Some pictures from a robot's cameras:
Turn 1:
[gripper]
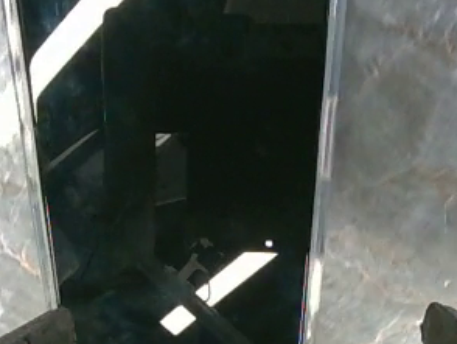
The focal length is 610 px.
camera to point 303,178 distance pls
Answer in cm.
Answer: 16.1 centimetres or so.
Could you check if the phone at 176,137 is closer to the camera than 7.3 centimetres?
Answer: nope
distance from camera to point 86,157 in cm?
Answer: Around 16.2 centimetres.
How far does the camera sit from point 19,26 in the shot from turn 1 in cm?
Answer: Looks like 15.4 centimetres.
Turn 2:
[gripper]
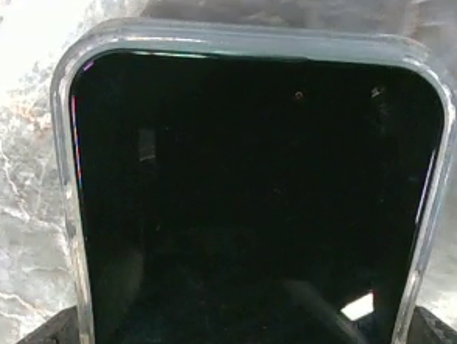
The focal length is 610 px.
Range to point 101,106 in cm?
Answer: I'd estimate 11.4 centimetres.
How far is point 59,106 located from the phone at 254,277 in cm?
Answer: Around 5.2 centimetres, point to point.
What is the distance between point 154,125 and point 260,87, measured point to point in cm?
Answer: The distance is about 2.1 centimetres.
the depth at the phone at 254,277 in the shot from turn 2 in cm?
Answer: Approximately 12.9 centimetres.
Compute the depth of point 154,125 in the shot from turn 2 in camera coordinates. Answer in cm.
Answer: That's 11.5 centimetres.
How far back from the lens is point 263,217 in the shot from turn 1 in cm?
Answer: The depth is 16.5 centimetres.
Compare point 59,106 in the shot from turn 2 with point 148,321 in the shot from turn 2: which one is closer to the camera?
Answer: Point 59,106 in the shot from turn 2 is nearer the lens.
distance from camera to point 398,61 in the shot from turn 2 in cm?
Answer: Roughly 10.9 centimetres from the viewpoint.
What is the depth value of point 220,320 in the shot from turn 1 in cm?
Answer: That's 17.6 centimetres.
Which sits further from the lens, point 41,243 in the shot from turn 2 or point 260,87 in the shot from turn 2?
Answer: The farther one is point 41,243 in the shot from turn 2.
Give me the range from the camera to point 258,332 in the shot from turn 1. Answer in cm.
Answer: I'd say 17.7 centimetres.
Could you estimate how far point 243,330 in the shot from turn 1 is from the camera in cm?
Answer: Point 243,330 in the shot from turn 1 sits about 17.7 centimetres away.
